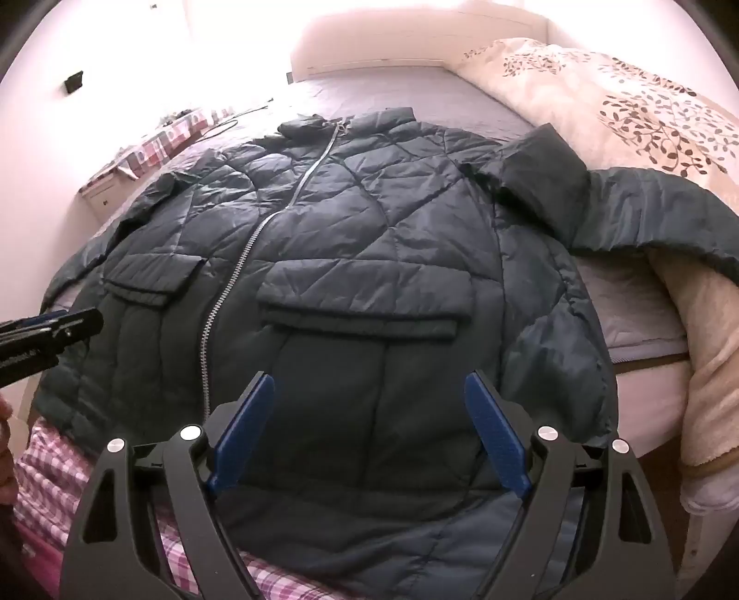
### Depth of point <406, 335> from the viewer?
Depth: 167 mm.

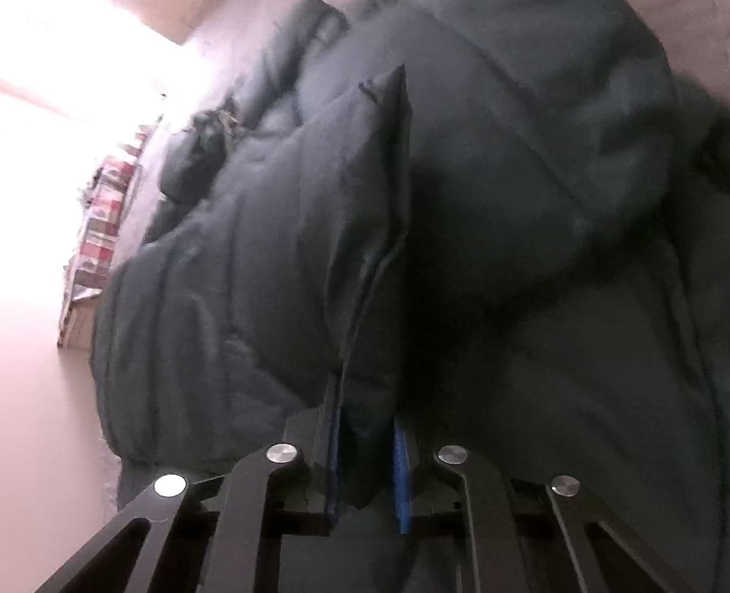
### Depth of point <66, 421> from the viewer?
Depth: 1279 mm.

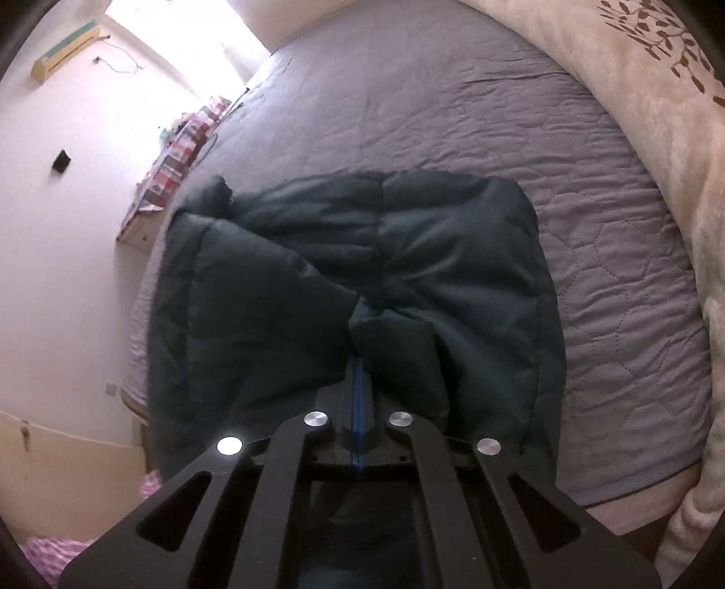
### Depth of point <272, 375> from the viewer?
Depth: 121 mm.

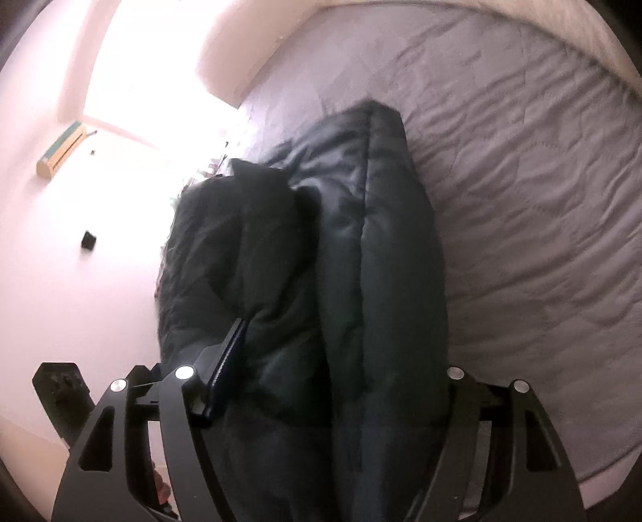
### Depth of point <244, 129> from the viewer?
Depth: 832 mm.

